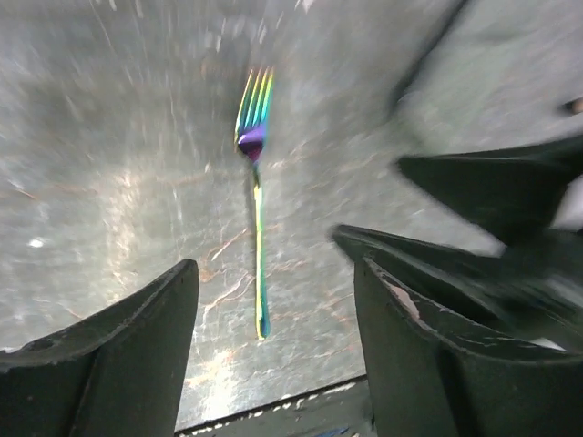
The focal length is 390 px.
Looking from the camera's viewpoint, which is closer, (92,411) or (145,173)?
(92,411)

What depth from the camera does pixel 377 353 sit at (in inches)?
4.54

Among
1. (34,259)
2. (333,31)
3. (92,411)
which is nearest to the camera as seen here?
(92,411)

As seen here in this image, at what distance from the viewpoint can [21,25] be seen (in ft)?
0.57

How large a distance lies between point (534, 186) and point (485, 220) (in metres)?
0.04

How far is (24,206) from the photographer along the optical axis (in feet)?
0.65

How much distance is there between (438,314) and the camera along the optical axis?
93 millimetres

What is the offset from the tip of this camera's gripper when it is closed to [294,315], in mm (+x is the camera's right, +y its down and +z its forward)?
(9, 66, 195)

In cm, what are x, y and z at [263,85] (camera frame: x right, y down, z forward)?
(-1.8, -8.7, 25.6)

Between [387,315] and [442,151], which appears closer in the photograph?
[387,315]

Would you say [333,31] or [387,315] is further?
[333,31]

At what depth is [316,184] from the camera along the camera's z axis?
0.31 metres

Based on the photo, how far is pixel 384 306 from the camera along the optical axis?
0.11m

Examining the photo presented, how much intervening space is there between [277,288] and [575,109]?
46.6 centimetres

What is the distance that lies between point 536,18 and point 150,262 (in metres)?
0.46

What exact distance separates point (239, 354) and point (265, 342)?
0.085ft

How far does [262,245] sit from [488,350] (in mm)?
237

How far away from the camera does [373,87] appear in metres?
0.32

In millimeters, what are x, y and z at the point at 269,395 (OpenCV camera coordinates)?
(-21, 163, 359)

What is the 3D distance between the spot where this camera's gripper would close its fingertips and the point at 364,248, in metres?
0.06

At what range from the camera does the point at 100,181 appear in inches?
8.47

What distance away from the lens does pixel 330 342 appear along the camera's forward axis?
1.276 feet

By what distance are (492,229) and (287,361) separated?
0.22 meters

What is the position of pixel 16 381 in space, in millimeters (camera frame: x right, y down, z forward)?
(-33, 20, 46)

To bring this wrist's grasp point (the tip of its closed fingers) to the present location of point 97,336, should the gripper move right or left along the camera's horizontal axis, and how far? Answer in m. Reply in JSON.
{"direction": "left", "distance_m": 0.033}

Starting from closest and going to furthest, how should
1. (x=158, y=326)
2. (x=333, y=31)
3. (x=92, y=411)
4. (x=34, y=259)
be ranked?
(x=92, y=411)
(x=158, y=326)
(x=34, y=259)
(x=333, y=31)

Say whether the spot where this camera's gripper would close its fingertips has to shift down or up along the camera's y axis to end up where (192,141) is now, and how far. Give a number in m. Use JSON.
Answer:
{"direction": "up", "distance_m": 0.066}
